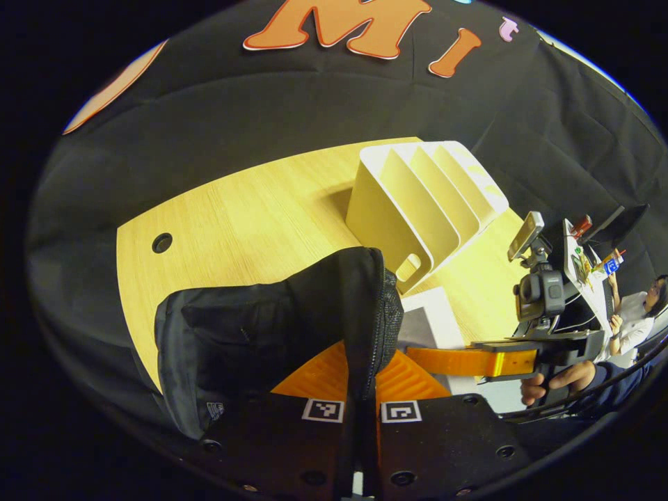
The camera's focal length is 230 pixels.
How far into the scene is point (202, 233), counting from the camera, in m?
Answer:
Approximately 0.445 meters.
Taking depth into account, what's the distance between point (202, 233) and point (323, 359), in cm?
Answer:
Approximately 46.3 centimeters.
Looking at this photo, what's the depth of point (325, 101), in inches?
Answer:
Approximately 17.7 inches.
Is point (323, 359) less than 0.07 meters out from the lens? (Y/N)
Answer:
N.
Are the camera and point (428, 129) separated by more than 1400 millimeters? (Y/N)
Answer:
N.
